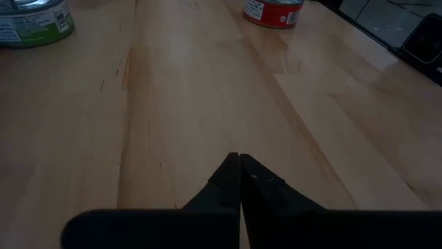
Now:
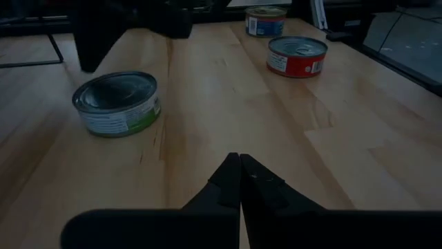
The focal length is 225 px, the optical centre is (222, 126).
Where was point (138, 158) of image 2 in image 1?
[97, 86]
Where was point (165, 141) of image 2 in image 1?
[128, 72]
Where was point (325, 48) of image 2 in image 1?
[302, 0]
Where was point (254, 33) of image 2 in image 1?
out of view
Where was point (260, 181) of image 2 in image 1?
on the gripper
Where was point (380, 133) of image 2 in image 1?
[343, 83]
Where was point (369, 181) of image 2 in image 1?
[329, 120]
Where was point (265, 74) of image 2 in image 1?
[240, 21]
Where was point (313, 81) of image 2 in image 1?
[287, 33]
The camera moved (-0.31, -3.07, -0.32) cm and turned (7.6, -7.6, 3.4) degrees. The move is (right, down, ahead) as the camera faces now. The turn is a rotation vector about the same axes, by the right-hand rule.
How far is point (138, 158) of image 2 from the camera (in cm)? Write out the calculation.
In image 1: (97, 86)
Lens distortion: small
Corrected for the turn = (97, 86) rotated by (-7.6, 7.6, -3.4) degrees = (134, 124)
Shift in y = 124 − 158 = -34 px
Pixels from centre = 124 − 126 = -2 px
Depth = (focal length × move down − pixels from centre × move ahead) / shift = (225 × (-3.07) − (-2) × (-0.32)) / (-34) = (-690.75 − 0.64) / (-34) = -691.39 / (-34) = 20.3 cm
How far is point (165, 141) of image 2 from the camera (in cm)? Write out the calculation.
In image 1: (128, 72)
Lens distortion: small
Corrected for the turn = (128, 72) rotated by (-7.6, 7.6, -3.4) degrees = (161, 109)
Shift in y = 109 − 141 = -32 px
Pixels from centre = 109 − 126 = -17 px
Depth = (focal length × move down − pixels from centre × move ahead) / shift = (225 × (-3.07) − (-17) × (-0.32)) / (-32) = (-690.75 − 5.44) / (-32) = -696.19 / (-32) = 21.8 cm
